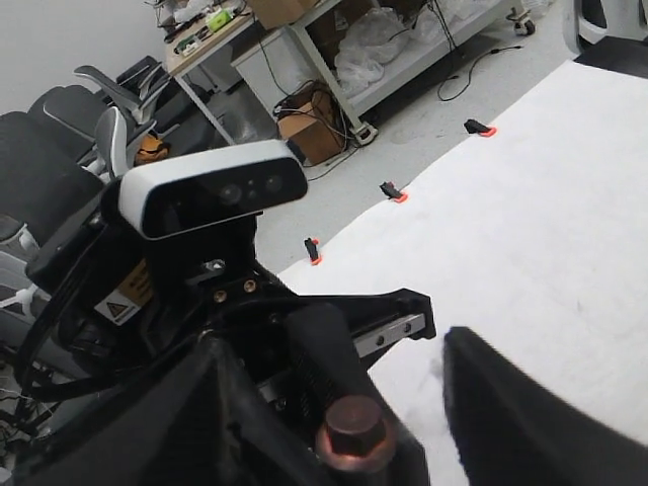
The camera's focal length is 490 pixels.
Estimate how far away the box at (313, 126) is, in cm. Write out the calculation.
Actual span ~ 28.0 cm
Endpoints: (300, 108), (334, 154)
Span in pixels = sqrt((334 - 300)**2 + (154 - 108)**2) = 57 px
Depth = focal length * actual span / span in pixels = 490 * 28.0 / 57 = 240.7 cm
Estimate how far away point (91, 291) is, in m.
0.238
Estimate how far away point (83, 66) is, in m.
3.165
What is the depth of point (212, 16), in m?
2.578
